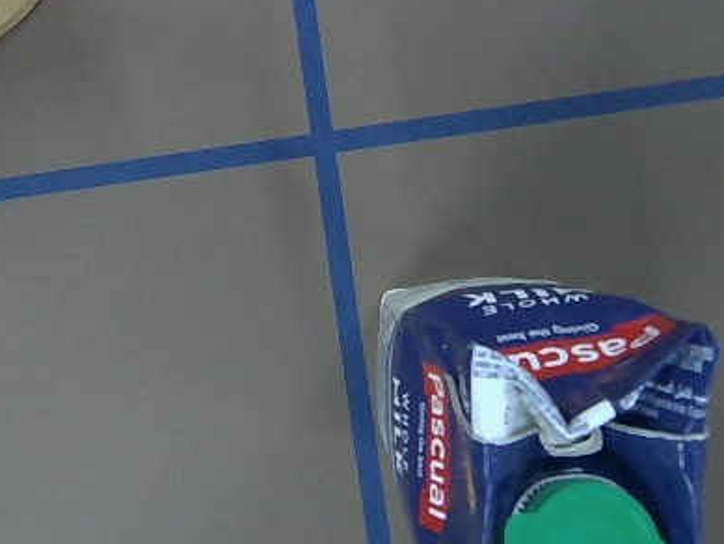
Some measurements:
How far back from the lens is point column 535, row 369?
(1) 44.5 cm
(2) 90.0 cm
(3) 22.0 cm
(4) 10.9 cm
3
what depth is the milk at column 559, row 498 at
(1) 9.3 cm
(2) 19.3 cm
2
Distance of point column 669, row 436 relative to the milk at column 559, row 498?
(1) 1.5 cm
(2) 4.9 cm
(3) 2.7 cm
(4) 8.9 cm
3
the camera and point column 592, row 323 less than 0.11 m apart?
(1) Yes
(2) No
2
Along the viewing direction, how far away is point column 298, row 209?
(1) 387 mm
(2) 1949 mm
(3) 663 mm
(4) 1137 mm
1
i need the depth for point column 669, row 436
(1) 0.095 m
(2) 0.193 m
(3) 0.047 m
2
